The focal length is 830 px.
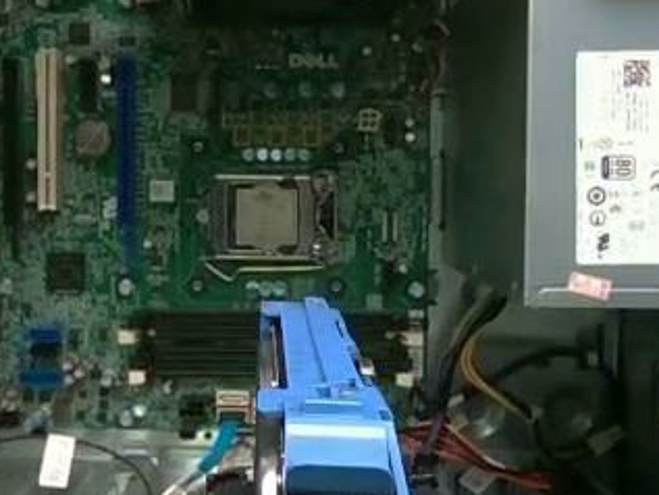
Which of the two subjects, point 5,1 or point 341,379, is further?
point 5,1

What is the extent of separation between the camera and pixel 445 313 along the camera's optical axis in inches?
18.26

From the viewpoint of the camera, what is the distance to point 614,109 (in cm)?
30.6

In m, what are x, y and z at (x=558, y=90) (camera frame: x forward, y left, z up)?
(0.305, -0.083, 0.057)

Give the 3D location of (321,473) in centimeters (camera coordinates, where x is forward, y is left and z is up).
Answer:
(13.7, 0.2, -3.7)

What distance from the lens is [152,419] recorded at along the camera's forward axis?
450 mm

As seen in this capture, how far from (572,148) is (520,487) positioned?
211 millimetres

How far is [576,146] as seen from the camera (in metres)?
0.307

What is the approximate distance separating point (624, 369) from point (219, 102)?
0.263 meters

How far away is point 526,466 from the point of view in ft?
1.528

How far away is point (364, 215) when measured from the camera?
0.447m

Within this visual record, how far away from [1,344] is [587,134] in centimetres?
31.7

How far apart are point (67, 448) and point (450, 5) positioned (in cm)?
29.6

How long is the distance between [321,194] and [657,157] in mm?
181

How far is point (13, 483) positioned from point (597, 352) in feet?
1.051

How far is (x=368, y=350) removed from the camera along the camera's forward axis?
0.448m

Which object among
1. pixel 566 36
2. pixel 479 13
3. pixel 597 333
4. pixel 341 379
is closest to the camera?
pixel 341 379

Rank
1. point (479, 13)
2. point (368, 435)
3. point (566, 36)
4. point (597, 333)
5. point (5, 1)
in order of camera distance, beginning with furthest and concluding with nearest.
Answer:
point (597, 333) > point (5, 1) > point (479, 13) > point (566, 36) > point (368, 435)

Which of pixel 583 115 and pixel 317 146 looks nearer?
pixel 583 115

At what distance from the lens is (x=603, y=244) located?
1.019 feet

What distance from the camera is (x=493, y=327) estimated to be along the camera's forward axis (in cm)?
46.5

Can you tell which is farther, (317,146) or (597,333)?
(597,333)

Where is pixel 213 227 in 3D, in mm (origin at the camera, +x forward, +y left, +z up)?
(437, 63, 11)
